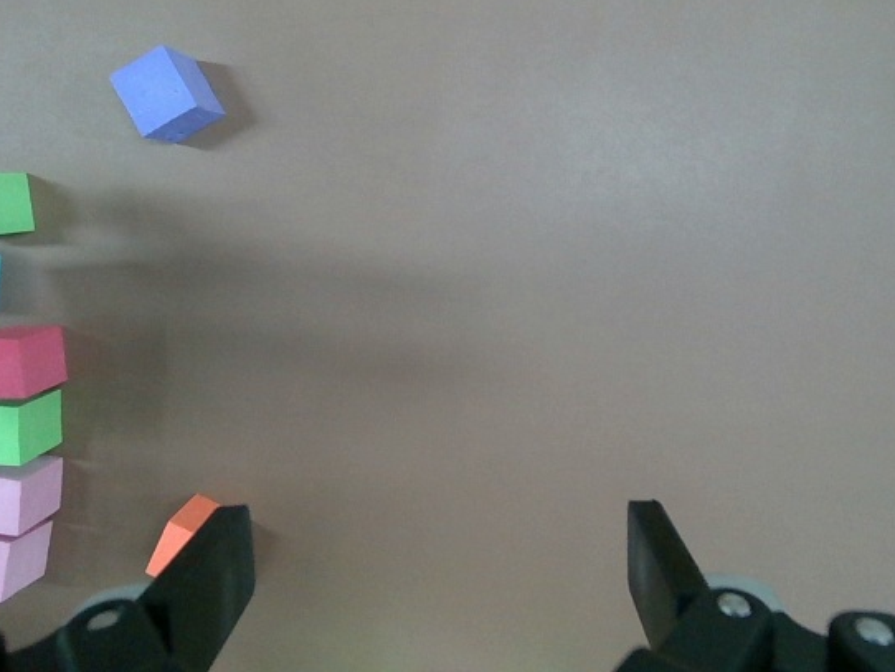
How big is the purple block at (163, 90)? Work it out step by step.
True size ≈ 8.0 cm
Endpoints: (144, 55), (189, 135)
Size in pixels = √((189 − 144)² + (135 − 55)²) = 92 px
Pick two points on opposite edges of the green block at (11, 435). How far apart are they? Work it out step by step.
True size ≈ 6.4 cm
Endpoints: (7, 401), (16, 465)
Size in pixels = √((16 − 7)² + (465 − 401)²) = 65 px
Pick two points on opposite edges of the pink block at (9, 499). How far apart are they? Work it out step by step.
True size ≈ 6.8 cm
Endpoints: (9, 468), (9, 535)
Size in pixels = 535 − 468 = 67 px
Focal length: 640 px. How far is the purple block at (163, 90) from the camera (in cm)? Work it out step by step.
Distance = focal length × true size / size in pixels = 640 × 8.0 / 92 = 55.7 cm
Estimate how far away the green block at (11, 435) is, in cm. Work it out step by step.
Distance = focal length × true size / size in pixels = 640 × 6.4 / 65 = 63.0 cm
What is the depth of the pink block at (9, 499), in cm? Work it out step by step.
Distance = focal length × true size / size in pixels = 640 × 6.8 / 67 = 65.0 cm
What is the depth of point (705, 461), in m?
0.651
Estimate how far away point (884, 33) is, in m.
0.587
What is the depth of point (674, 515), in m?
0.661
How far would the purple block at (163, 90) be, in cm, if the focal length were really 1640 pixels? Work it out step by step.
Distance = focal length × true size / size in pixels = 1640 × 8.0 / 92 = 142.6 cm
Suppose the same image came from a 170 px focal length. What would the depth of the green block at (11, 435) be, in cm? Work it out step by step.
Distance = focal length × true size / size in pixels = 170 × 6.4 / 65 = 16.7 cm
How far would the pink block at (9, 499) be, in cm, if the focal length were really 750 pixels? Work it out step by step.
Distance = focal length × true size / size in pixels = 750 × 6.8 / 67 = 76.1 cm
